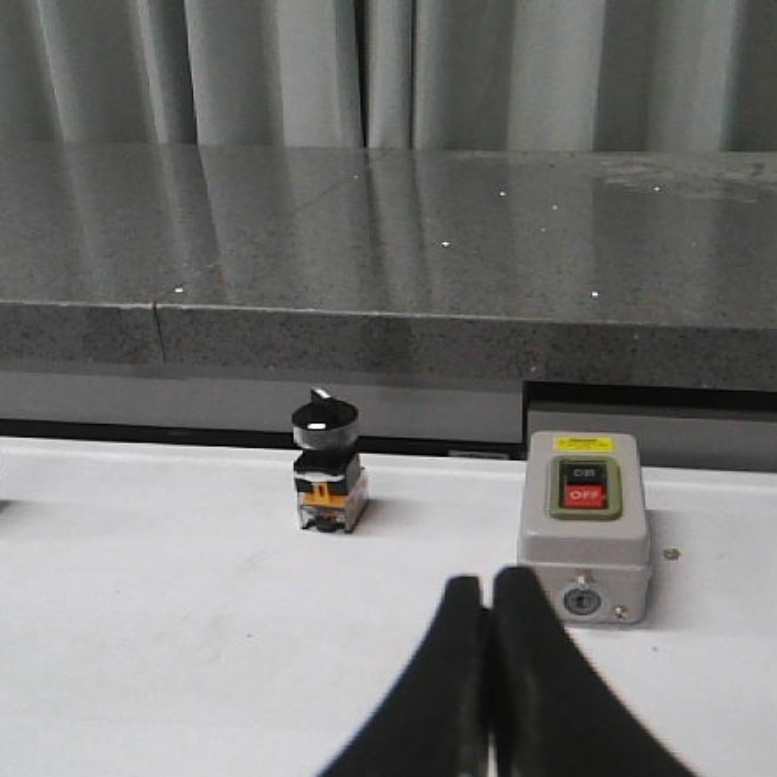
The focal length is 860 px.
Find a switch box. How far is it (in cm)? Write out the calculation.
Position in the image: (584, 526)
Edges: (521, 528), (647, 528)
Size in the image = 647 - 521 = 126 px
Physical size ≈ 5.6 cm
Depth = focal length · physical size / size in the image = 860 · 5.6 / 126 = 38.2 cm
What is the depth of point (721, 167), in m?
0.958
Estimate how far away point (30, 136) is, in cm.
119.4
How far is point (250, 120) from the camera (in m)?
1.125
